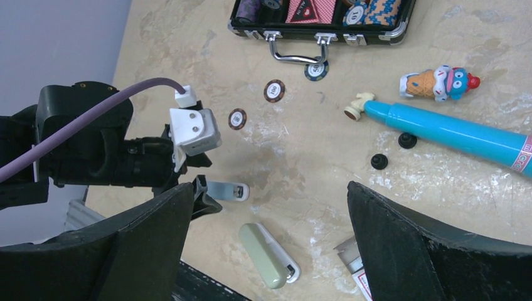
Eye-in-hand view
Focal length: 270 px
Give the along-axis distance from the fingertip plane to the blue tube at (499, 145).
Approx. 0.106 metres
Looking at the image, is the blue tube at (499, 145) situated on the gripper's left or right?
Right
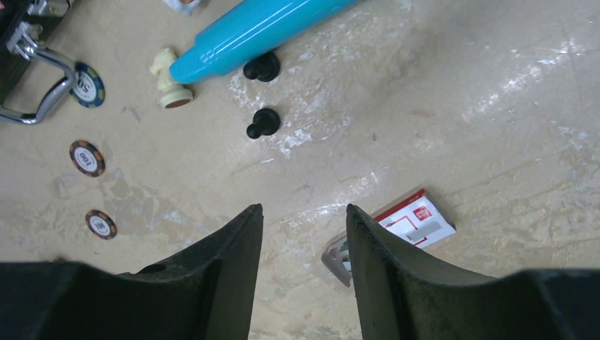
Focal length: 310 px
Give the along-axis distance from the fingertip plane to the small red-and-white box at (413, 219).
Approx. 0.051 metres
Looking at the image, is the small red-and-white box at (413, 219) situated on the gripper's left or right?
Right
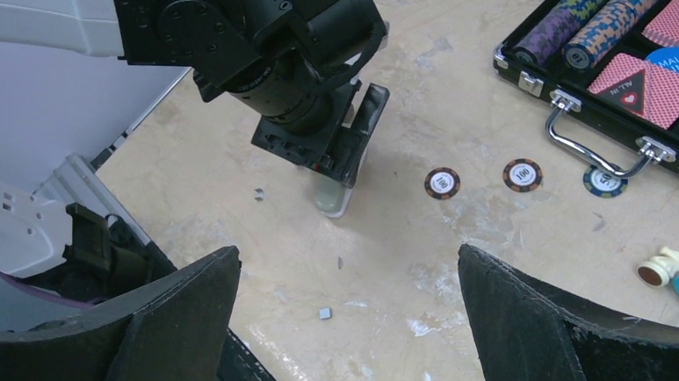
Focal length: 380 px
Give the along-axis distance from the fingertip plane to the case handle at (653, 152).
Approx. 0.199 metres
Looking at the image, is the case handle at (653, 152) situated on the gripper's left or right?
Right
